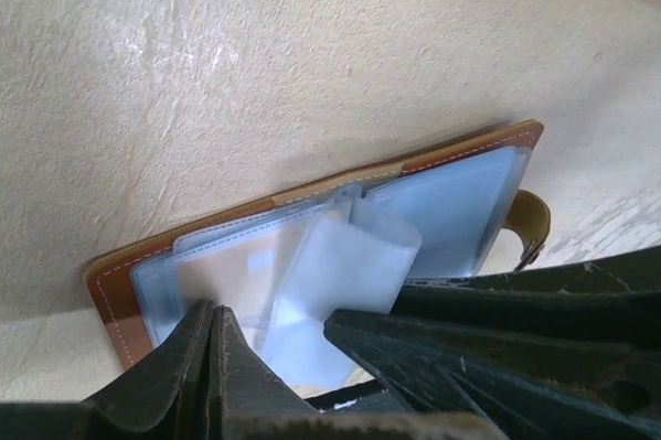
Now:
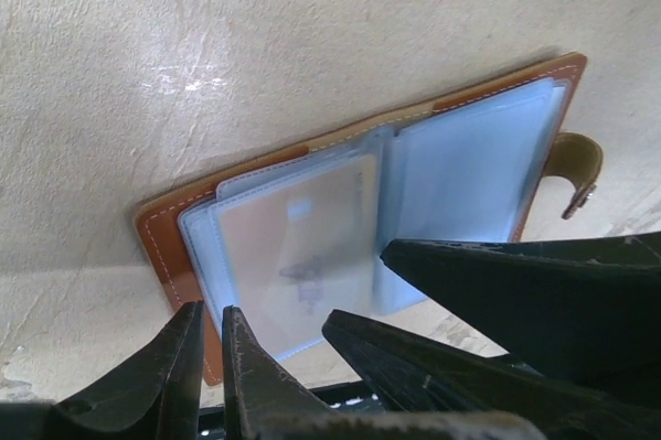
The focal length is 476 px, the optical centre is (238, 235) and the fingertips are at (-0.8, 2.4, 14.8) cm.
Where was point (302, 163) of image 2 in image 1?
[266, 218]
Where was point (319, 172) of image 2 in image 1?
[284, 226]
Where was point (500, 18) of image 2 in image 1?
[478, 66]
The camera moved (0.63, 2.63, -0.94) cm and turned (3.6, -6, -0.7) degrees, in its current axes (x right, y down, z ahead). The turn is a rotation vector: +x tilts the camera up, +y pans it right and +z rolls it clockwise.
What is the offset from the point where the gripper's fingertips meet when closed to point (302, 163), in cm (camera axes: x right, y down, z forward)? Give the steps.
Match in image 1: (266, 218)
Lens distortion: small
With the camera's turn undone = (266, 218) rotated by (-3.6, 6, 0.7) degrees = (317, 249)
Parallax in y = 249 - 163 = 86 px
Pixels from centre = 249 - 235 = 14 px
Depth = (focal length · move down - pixels from centre · move ahead) / parallax = (476 · 2.63 - 14 · (-0.94)) / 86 = (1251.88 - (-13.16)) / 86 = 1265.04 / 86 = 14.7 cm
Right of the camera = (x - centre x) · depth / focal length = (302 - 238) · 14.7 / 476 = 2.0 cm
Down from the camera = (y - centre y) · depth / focal length = (163 - 235) · 14.7 / 476 = -2.2 cm
From the fingertips = (right, down, depth) - fingertips = (2.0, -2.2, 14.7) - (-0.8, 2.4, 14.8) = (2.8, -4.6, -0.1) cm
If I closed now, would that point be between the fingertips? no
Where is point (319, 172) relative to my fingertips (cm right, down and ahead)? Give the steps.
Match in image 1: (284, 226)
Lens distortion: small
With the camera's turn undone = (284, 226) rotated by (-3.6, 6, 0.7) degrees = (335, 257)
Parallax in y = 257 - 172 = 85 px
Pixels from centre = 257 - 235 = 22 px
Depth = (focal length · move down - pixels from centre · move ahead) / parallax = (476 · 2.63 - 22 · (-0.94)) / 85 = (1251.88 - (-20.68)) / 85 = 1272.56 / 85 = 15.0 cm
Right of the camera = (x - centre x) · depth / focal length = (319 - 238) · 15.0 / 476 = 2.6 cm
Down from the camera = (y - centre y) · depth / focal length = (172 - 235) · 15.0 / 476 = -2.0 cm
From the fingertips = (right, down, depth) - fingertips = (2.6, -2.0, 15.0) - (-0.8, 2.4, 14.8) = (3.4, -4.4, 0.2) cm
If I closed now, would that point be between the fingertips? no
